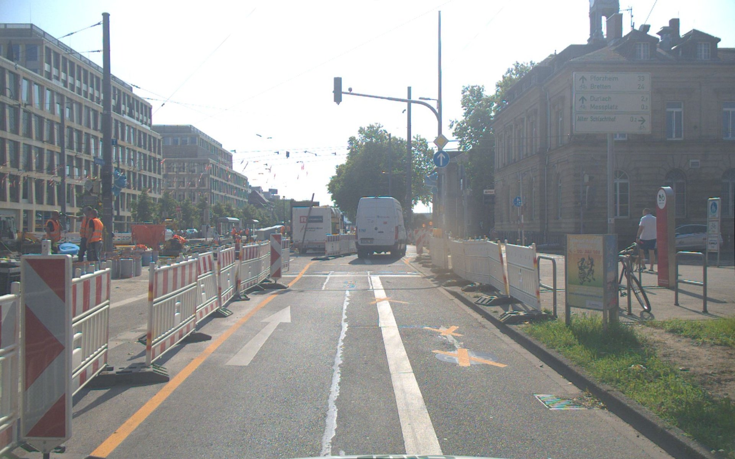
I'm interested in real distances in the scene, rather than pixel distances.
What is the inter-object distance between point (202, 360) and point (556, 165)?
3533 cm

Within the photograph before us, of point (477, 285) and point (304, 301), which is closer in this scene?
point (304, 301)

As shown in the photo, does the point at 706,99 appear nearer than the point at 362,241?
No

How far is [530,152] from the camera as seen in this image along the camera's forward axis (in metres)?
43.8

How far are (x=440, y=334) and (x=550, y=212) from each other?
33.9 meters

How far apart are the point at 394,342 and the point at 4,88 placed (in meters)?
75.4

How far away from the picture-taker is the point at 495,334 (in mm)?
8613

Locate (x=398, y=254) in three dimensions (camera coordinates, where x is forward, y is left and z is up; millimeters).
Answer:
(27830, -1124, -1211)

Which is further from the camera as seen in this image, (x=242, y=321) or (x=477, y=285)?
(x=477, y=285)

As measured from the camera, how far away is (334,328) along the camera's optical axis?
9039mm

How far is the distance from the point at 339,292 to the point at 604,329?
748 centimetres

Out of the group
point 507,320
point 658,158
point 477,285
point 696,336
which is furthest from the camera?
point 658,158

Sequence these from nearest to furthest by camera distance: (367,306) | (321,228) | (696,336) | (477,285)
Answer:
(696,336), (367,306), (477,285), (321,228)

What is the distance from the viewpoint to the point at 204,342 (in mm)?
7828

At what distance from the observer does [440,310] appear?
431 inches

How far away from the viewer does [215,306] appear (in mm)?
9866

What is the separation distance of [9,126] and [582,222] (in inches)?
2517

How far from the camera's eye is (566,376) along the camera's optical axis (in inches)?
248

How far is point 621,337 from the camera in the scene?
23.6 ft

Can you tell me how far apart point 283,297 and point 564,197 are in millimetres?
28724

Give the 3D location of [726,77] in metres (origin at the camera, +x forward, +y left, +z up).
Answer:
(36.30, -20.70, 8.32)

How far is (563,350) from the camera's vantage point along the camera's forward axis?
6.89m

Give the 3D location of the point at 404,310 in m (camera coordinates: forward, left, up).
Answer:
(10.80, -0.55, -1.41)
